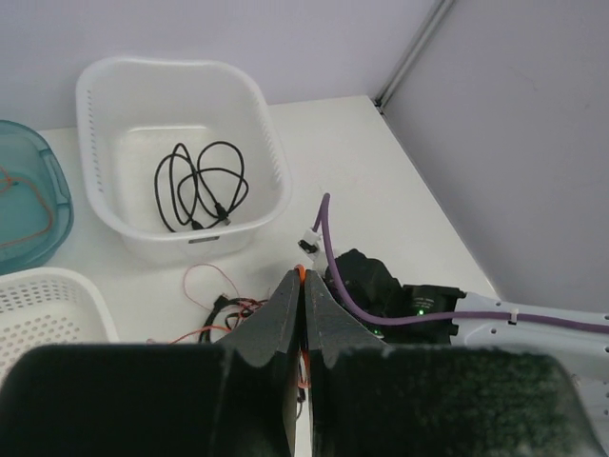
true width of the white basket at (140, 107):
0.292 m
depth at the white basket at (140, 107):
0.680 m
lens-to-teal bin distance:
0.592 m
